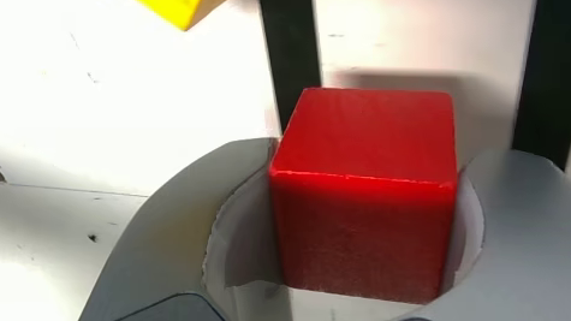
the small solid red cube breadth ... 3.9 centimeters
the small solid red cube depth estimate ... 10.1 centimeters
